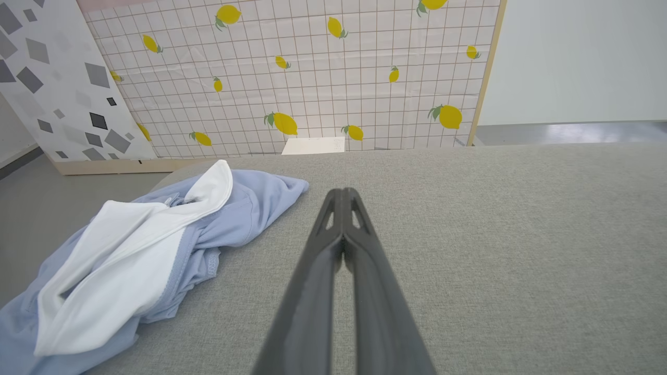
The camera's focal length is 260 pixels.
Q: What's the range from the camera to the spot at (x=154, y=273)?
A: 19.7 centimetres or so.
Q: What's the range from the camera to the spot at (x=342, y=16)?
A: 73.5 centimetres or so.
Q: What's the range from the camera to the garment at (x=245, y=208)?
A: 28.1 centimetres or so.
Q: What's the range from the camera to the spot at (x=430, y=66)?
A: 80.4 centimetres or so.
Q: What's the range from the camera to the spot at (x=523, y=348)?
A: 17.9 centimetres or so.
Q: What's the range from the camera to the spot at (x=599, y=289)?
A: 20.5 centimetres or so.
